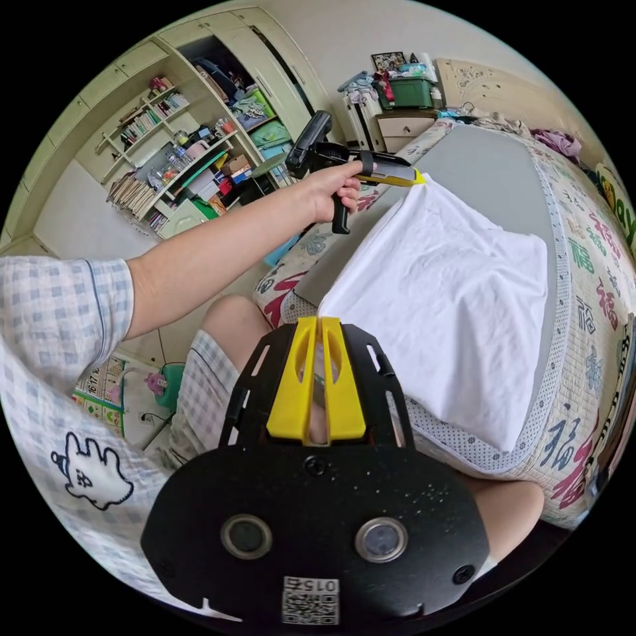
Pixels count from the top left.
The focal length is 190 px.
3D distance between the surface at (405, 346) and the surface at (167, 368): 1462 mm
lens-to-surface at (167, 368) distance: 1038 mm
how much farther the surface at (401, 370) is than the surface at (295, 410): 162 mm
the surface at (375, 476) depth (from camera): 42 mm
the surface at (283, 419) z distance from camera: 64 mm
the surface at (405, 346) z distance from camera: 238 mm
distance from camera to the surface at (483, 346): 196 mm
